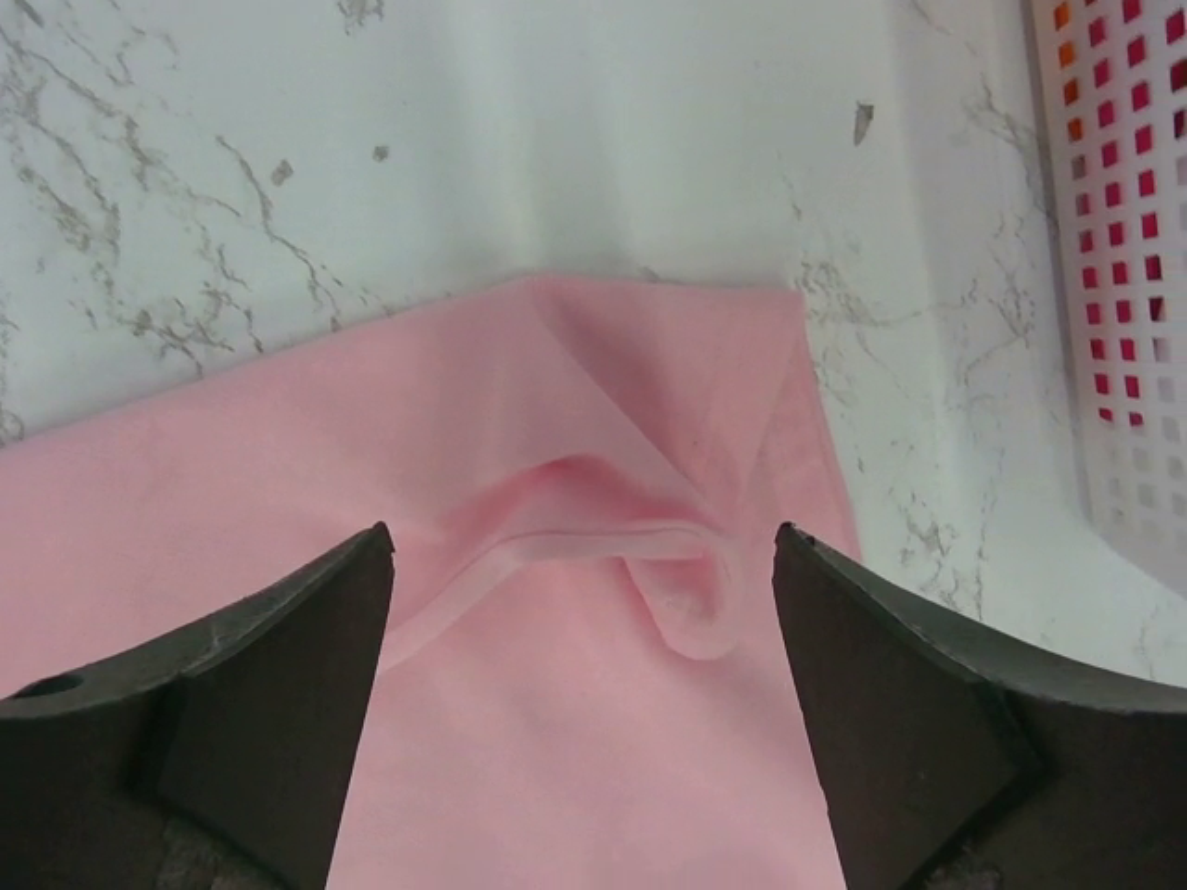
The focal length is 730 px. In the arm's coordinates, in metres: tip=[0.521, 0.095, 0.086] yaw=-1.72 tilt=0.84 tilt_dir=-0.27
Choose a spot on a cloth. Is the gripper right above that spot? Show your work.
Cloth: pixel (583, 455)
Spot straight below the gripper: (555, 512)
Error right in the picture ~ 0.009 m
Error up in the picture ~ 0.016 m
Picture right, in the arm's axes = (cos(yaw), sin(yaw)) = (cos(-1.72), sin(-1.72)) = (-0.149, -0.989)
Picture up, in the arm's axes = (-sin(yaw), cos(yaw)) = (0.989, -0.149)
Move = error right * picture right + error up * picture up = 0.009 * (-0.149, -0.989) + 0.016 * (0.989, -0.149) = (0.014, -0.011) m
New position = tip + move = (0.521, 0.095) + (0.014, -0.011) = (0.535, 0.084) m
Distance to move = sqrt(0.014**2 + (-0.011)**2) = 0.018 m
Lined up (within 0.02 m)? 0.018 < 0.02, so yes
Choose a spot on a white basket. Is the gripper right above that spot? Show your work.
White basket: pixel (1110, 54)
Spot straight below the gripper: (555, 512)
Error right in the picture ~ 0.141 m
Error up in the picture ~ 0.119 m
Picture right, in the arm's axes = (cos(yaw), sin(yaw)) = (cos(-1.72), sin(-1.72)) = (-0.149, -0.989)
Picture up, in the arm's axes = (-sin(yaw), cos(yaw)) = (0.989, -0.149)
Move = error right * picture right + error up * picture up = 0.141 * (-0.149, -0.989) + 0.119 * (0.989, -0.149) = (0.097, -0.157) m
New position = tip + move = (0.521, 0.095) + (0.097, -0.157) = (0.618, -0.062) m
Distance to move = sqrt(0.097**2 + (-0.157)**2) = 0.185 m
Lined up (within 0.02 m)? 0.185 >= 0.02, so no
